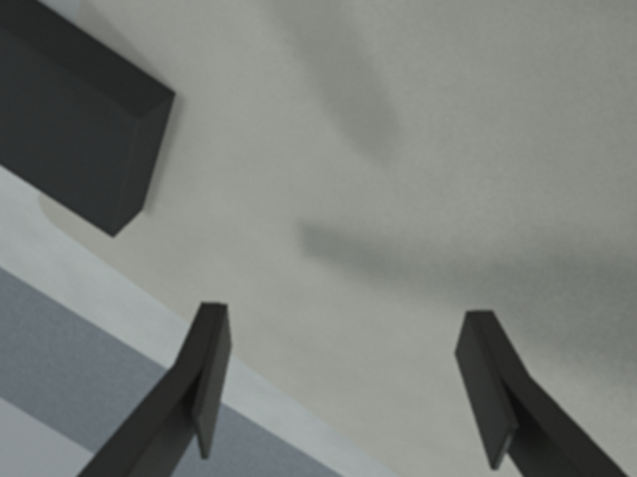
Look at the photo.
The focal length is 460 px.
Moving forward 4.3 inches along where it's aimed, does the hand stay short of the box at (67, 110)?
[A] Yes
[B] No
B
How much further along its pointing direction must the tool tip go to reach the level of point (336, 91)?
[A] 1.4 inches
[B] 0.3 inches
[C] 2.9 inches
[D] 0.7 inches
A
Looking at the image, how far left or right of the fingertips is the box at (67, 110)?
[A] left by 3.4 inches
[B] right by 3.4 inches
A
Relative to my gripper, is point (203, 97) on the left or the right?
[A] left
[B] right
A
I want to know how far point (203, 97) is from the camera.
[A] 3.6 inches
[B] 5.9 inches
B
